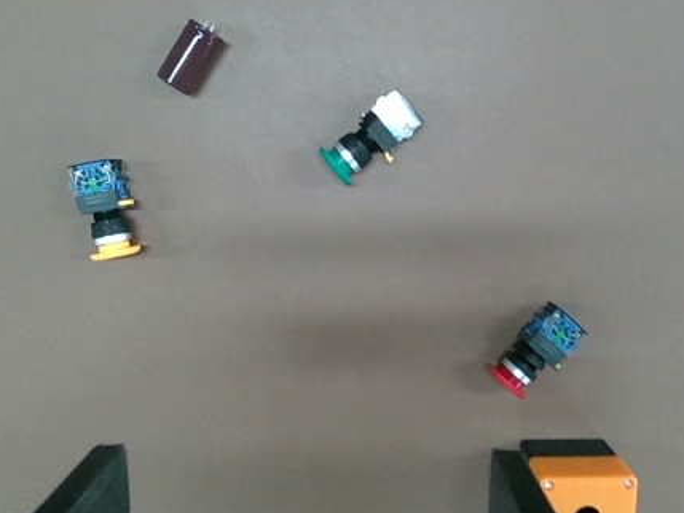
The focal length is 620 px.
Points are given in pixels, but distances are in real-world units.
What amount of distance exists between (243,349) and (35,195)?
215 mm

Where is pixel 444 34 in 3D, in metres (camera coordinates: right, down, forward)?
(0.080, -0.175, 0.477)

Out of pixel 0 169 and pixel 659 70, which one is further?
pixel 0 169

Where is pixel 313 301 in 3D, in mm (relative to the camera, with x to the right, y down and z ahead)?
(-24, 38, 524)

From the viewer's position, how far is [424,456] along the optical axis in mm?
548

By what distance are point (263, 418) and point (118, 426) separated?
129mm

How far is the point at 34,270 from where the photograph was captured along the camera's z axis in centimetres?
52.6

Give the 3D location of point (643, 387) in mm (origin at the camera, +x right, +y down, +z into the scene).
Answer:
(261, 114, 530)

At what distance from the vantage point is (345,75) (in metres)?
0.486

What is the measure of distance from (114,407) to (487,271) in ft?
1.129

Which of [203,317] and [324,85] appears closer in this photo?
[324,85]

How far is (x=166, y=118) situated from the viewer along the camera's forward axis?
49.7 cm

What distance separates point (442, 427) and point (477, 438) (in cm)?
3.3

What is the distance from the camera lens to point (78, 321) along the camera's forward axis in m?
0.533

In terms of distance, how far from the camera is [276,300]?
52.4cm

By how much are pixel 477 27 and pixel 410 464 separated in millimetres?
374

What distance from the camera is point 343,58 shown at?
0.483 metres

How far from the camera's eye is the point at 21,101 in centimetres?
49.8

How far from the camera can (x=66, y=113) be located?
499 millimetres

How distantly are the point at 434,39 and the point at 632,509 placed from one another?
40.5 cm
